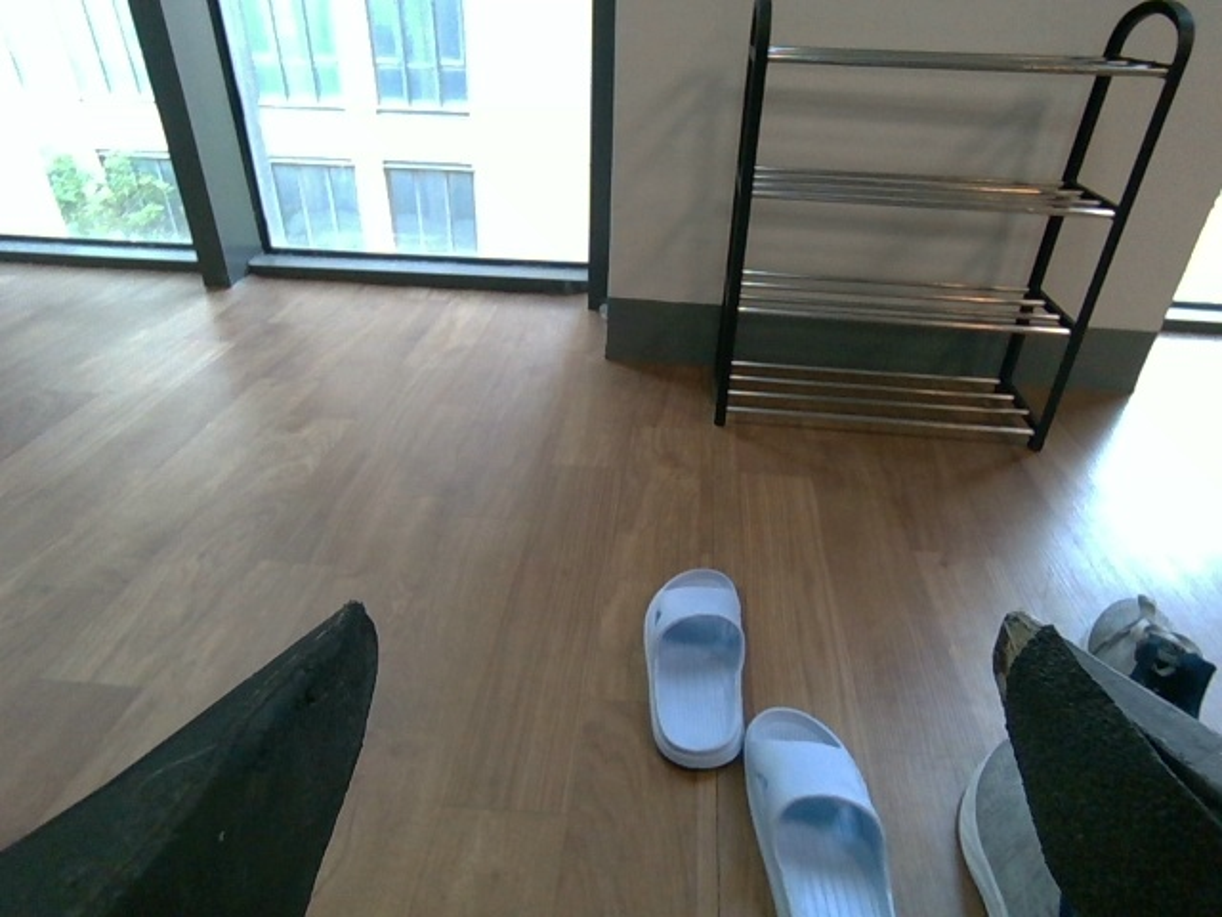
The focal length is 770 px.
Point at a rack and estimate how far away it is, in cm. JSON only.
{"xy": [944, 402], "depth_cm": 123.8}
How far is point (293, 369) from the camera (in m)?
1.345
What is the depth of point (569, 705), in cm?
71.2
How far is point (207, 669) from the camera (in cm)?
73.8
